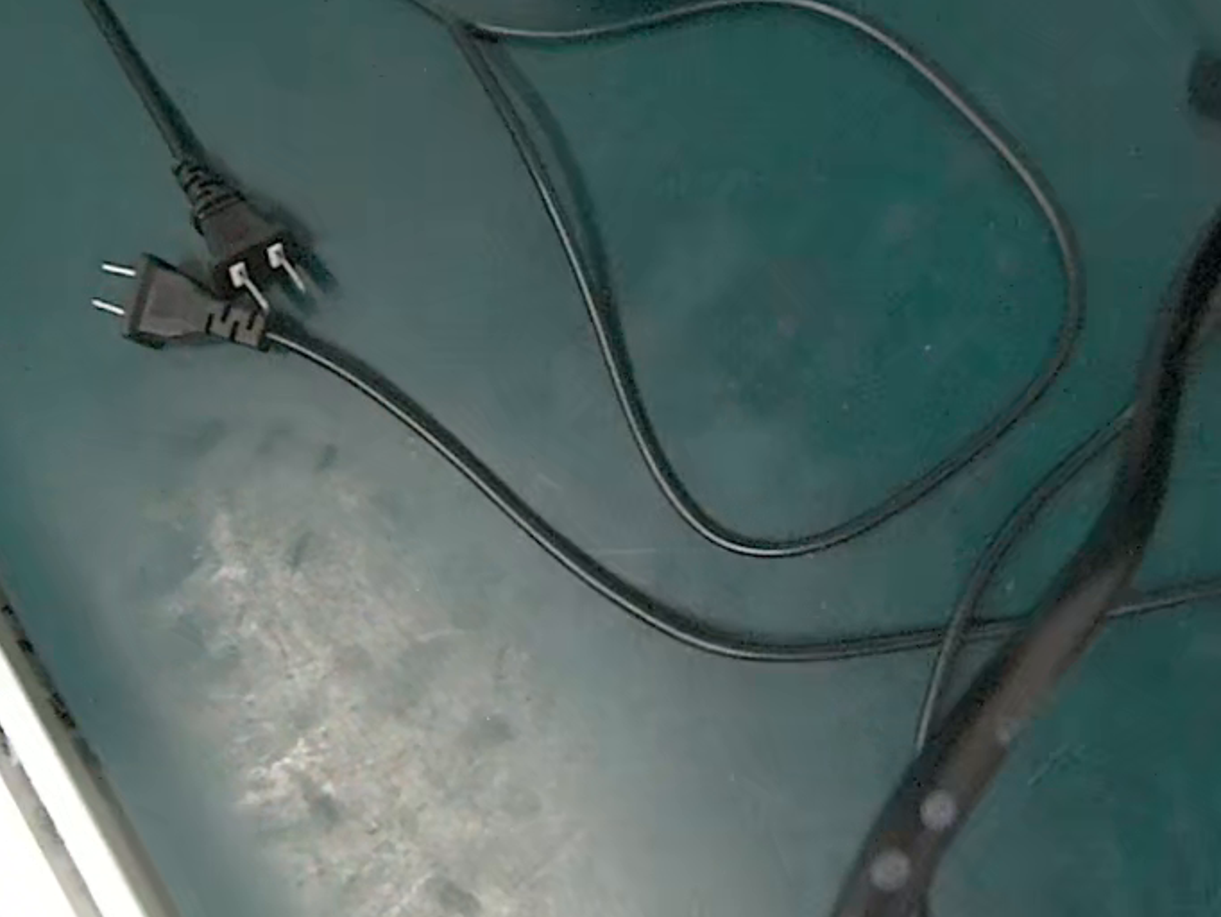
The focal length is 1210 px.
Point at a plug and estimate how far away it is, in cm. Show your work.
Location: (169, 310)
Edge pixels: (130, 293), (261, 347)
Size in pixels = sqrt((261 - 130)^2 + (347 - 293)^2) = 142 px
Actual size: about 4.8 cm
Depth = focal length * actual size / size in pixels = 1210 * 4.8 / 142 = 40.9 cm
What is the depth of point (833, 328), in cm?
38.4
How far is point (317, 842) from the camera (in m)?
0.37
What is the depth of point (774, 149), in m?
0.39
